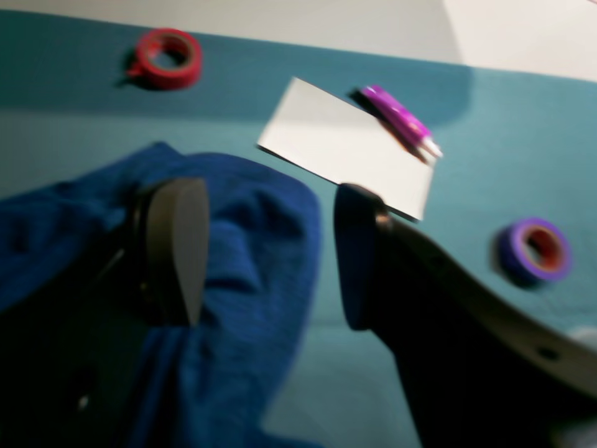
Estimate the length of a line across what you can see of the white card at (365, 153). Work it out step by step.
Actual size ≈ 13.3 cm
Edge pixels: (275, 112), (430, 184)
Size in pixels = √((430 - 275)² + (184 - 112)²) = 171 px
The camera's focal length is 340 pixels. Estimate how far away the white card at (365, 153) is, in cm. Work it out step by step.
Distance = focal length · actual size / size in pixels = 340 · 13.3 / 171 = 26.4 cm
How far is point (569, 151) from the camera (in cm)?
30.7
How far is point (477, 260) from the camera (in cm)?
25.5
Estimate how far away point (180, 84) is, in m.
0.25
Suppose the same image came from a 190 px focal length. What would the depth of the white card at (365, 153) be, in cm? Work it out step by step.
Distance = focal length · actual size / size in pixels = 190 · 13.3 / 171 = 14.8 cm
